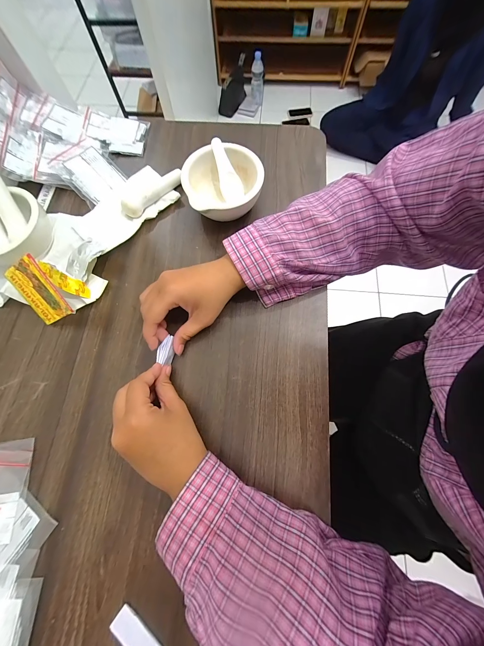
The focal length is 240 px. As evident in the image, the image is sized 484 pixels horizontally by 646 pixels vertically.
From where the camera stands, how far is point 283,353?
0.886 ft

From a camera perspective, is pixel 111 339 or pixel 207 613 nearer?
pixel 207 613

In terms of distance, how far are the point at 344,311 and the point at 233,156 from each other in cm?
72.1

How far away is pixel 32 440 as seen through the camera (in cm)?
24.6

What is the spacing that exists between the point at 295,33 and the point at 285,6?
122mm

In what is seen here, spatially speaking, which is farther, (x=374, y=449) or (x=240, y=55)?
(x=240, y=55)

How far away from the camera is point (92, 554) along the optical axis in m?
0.216

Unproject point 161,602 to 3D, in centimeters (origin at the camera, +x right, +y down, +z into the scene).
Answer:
(-6.8, 23.6, 20.4)

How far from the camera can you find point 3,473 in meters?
0.233

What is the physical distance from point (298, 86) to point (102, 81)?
4.750ft

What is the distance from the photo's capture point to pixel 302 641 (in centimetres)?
15.2

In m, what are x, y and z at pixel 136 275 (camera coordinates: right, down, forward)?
(-0.133, -0.060, 0.305)

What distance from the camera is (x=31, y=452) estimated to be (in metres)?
0.242

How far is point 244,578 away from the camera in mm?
165

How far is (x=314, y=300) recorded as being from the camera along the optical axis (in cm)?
28.9

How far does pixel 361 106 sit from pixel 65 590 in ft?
6.309

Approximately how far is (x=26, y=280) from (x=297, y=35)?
2052 mm

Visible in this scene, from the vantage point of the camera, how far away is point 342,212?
259mm

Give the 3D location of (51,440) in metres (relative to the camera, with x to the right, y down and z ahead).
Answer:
(-0.196, 0.121, 0.248)

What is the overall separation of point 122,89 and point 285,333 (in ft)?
6.075

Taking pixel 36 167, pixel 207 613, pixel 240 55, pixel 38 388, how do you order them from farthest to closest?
pixel 240 55 → pixel 36 167 → pixel 38 388 → pixel 207 613

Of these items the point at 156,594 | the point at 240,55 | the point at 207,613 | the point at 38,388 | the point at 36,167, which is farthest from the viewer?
the point at 240,55
